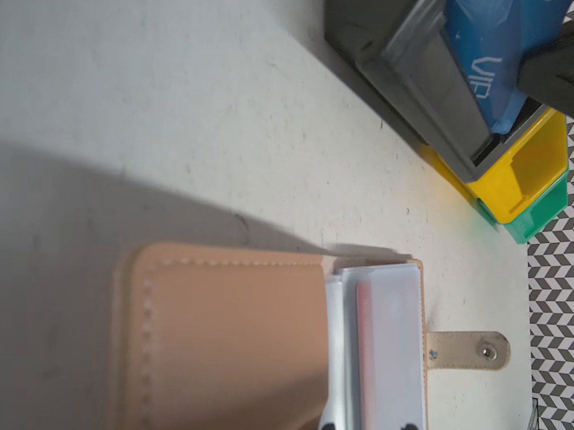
What's the distance from my viewpoint to pixel (166, 115)?
A) 4.6 cm
B) 7.9 cm
Answer: B
From where this photo was taken, how far away is pixel (172, 156)?
A) 7.8 cm
B) 5.1 cm
Answer: A
depth of pixel (135, 106)
A) 4.0 cm
B) 7.5 cm
C) 25.9 cm
D) 13.9 cm
Answer: B
How far do you reckon pixel (375, 410) is from pixel (166, 115)?
A) 10.9 cm
B) 50.0 cm
C) 30.1 cm
D) 18.1 cm
Answer: A
From the camera, how far is pixel (353, 289)?
A) 11.1 cm
B) 5.7 cm
Answer: A
What's the distance from my viewpoint to pixel (375, 410)?
A) 5.3 cm
B) 10.7 cm
Answer: B
How far apart are pixel (308, 369) and pixel (135, 106) in real space, point to point?
A) 7.2 cm
B) 3.6 cm
Answer: A
